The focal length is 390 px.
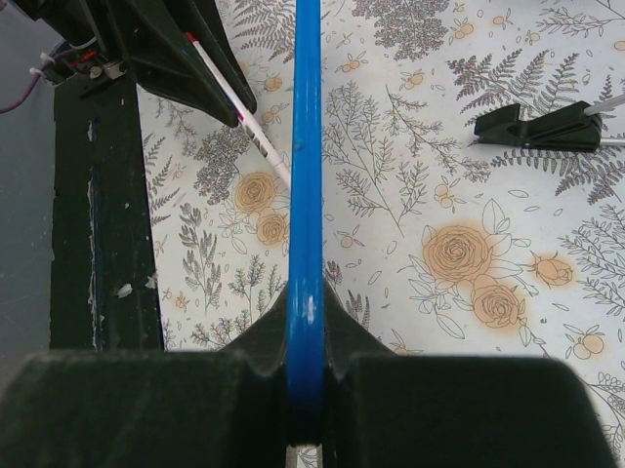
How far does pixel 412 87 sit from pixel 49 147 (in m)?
0.433

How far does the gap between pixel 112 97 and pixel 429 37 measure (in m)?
0.363

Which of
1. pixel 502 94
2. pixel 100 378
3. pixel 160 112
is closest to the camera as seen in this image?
pixel 100 378

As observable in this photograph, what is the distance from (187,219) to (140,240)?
0.175 ft

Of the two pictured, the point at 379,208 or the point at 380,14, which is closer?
the point at 379,208

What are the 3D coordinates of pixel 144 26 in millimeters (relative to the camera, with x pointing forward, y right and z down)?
(239, -106, -134)

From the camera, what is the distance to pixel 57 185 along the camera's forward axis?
432mm

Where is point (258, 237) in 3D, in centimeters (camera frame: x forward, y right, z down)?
(31.2, -4.4, -0.1)

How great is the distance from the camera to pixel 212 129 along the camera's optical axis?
0.376 metres

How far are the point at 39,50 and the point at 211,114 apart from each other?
1.635ft

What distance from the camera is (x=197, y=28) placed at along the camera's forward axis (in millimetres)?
237

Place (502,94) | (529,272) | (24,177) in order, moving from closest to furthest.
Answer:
(529,272), (502,94), (24,177)

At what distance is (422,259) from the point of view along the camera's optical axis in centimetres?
26.0

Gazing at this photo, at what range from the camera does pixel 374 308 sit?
0.850 feet

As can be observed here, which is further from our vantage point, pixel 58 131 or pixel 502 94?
pixel 58 131

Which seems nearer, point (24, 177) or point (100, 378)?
point (100, 378)

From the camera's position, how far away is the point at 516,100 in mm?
277

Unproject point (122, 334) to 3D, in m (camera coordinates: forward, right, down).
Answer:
(0.326, -0.163, 0.083)

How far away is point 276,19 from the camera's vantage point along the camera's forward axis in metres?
0.401

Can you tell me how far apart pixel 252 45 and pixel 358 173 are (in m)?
0.206

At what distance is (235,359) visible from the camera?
0.126 feet

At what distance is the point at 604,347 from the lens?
20.8 centimetres

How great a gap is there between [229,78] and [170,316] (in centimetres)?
19.2
